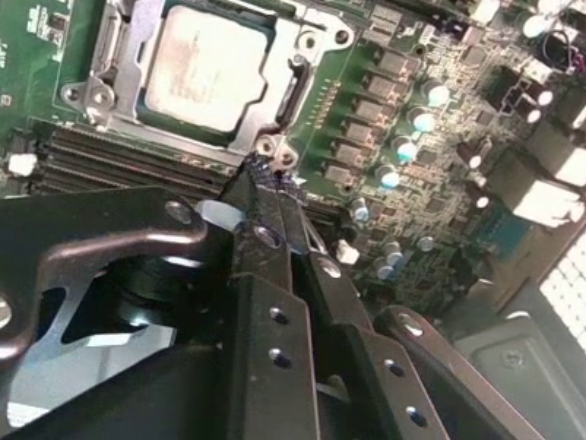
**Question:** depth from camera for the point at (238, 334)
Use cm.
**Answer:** 8

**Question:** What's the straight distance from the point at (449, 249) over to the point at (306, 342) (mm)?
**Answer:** 218

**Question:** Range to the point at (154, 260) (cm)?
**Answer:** 10

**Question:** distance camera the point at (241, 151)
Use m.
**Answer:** 0.24

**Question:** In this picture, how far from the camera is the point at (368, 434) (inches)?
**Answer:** 3

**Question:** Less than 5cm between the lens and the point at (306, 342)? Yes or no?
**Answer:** No.

